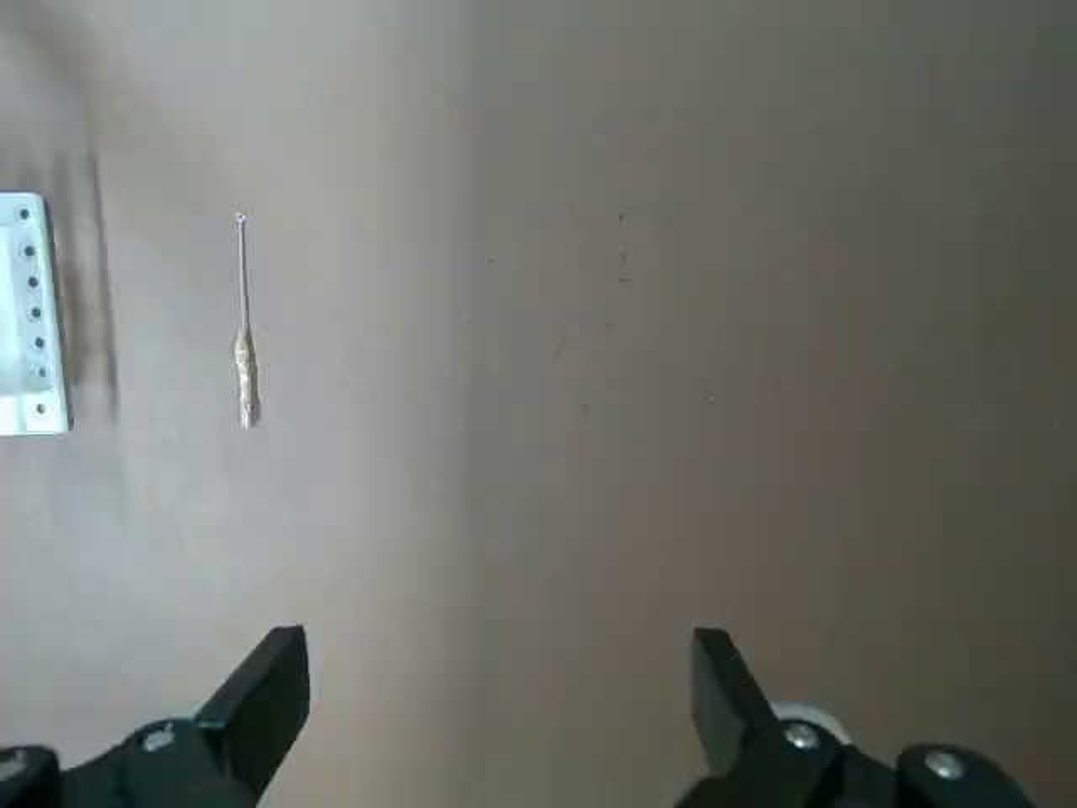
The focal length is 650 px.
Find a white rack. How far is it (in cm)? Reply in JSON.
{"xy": [29, 315], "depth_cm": 58.4}
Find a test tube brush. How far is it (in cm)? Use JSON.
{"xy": [244, 322], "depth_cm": 59.9}
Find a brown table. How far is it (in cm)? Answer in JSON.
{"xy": [707, 302], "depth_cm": 58.3}
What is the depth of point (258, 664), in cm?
12.2
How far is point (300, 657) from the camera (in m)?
0.139
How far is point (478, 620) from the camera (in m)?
0.629
